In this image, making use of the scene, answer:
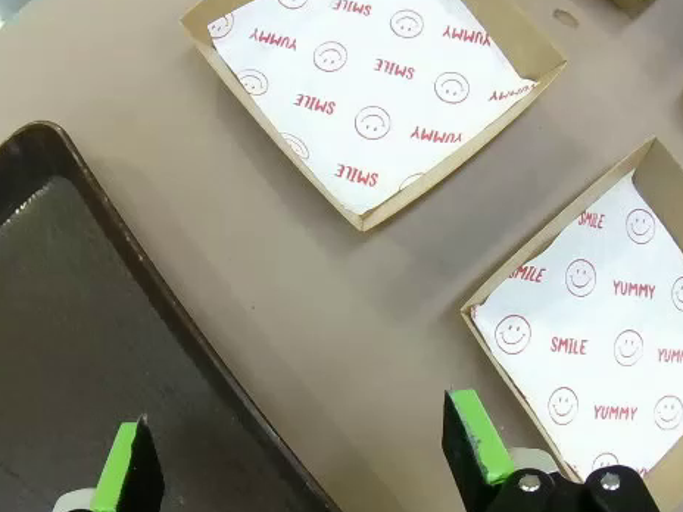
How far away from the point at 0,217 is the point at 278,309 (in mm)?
168

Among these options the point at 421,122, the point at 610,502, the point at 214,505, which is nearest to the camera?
the point at 610,502

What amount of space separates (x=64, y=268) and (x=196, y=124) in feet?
0.34

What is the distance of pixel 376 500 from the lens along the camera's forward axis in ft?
0.76

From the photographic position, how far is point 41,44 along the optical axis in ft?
0.90

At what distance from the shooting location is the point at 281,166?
10.04 inches

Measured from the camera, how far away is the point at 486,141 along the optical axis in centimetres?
24.6

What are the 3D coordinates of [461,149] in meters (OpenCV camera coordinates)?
(0.058, -0.051, 0.250)

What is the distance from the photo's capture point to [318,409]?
0.24 m

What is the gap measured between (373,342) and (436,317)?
0.103 feet

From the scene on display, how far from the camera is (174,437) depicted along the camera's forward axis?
235mm

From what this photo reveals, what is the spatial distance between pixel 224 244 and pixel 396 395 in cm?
10.7

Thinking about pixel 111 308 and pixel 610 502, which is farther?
pixel 111 308

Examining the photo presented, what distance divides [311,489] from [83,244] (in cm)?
16.4

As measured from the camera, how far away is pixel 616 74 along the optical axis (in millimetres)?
256

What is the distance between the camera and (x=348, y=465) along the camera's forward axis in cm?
23.4

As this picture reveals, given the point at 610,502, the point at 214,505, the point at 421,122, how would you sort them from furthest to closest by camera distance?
the point at 421,122 → the point at 214,505 → the point at 610,502

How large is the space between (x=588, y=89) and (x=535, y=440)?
0.18 metres

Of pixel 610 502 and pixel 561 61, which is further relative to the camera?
pixel 561 61

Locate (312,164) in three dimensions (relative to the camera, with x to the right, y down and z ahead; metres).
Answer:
(-0.014, -0.044, 0.253)

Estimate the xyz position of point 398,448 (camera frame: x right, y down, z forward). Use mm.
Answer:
(27, 88, 234)

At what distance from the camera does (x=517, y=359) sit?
0.24 m
